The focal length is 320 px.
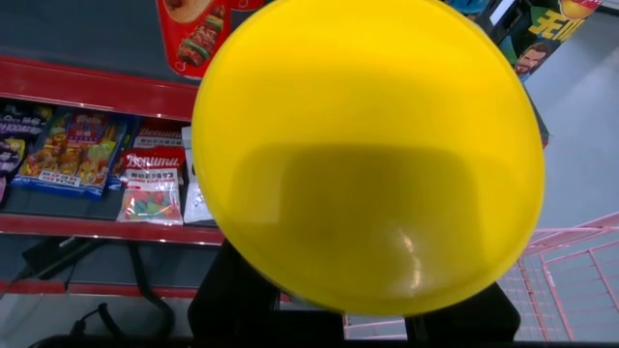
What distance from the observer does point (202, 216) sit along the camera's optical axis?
0.69 meters

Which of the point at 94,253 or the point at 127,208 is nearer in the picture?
the point at 127,208

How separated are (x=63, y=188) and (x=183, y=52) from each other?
1.711 feet

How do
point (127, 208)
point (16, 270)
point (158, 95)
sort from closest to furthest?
point (158, 95) → point (127, 208) → point (16, 270)

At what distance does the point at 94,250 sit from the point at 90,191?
43.9 cm

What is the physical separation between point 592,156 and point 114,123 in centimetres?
249.2

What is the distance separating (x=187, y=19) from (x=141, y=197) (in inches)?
19.58

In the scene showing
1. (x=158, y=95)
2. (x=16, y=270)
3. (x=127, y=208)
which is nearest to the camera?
(x=158, y=95)

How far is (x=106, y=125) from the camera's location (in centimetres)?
71.0

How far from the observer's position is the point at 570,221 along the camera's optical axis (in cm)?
172.8

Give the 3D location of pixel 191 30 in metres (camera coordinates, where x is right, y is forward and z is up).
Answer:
(-0.108, 0.282, 0.132)

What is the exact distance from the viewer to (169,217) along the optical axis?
67.0 centimetres

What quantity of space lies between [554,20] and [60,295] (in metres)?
1.30

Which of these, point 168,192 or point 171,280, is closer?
point 168,192

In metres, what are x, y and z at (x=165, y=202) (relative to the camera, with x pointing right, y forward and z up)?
(-0.310, 0.673, -0.053)

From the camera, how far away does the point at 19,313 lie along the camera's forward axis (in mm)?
931

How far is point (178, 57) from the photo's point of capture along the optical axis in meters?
0.31

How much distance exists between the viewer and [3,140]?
2.183ft

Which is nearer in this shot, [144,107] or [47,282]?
[144,107]

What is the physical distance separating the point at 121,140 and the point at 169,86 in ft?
1.54

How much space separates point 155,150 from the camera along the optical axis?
703 millimetres

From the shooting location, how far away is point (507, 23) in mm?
349

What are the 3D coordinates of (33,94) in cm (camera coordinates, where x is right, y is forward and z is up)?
(-28.1, 31.7, 8.5)
